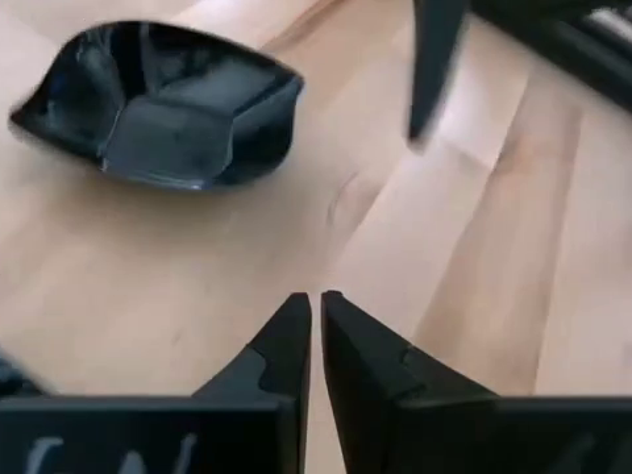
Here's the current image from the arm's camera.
Could you tell me how far apart the spot at (62, 369) and the spot at (615, 224) really are in inches? A rough figure will do. Format: JSON
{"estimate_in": 11}
Is the spot at (78, 271) further away from the camera than the spot at (211, 80)? Format: JSON
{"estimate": false}
Pick the farther one: the spot at (62, 369) or the spot at (606, 298). Format: JSON
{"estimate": "spot at (606, 298)"}
Relative to the camera, is the spot at (615, 224) farther off than the spot at (285, 248)? Format: JSON
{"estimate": true}
Depth to the spot at (154, 98), please. Give it in inches. A rough figure will do. Format: JSON
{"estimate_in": 6}
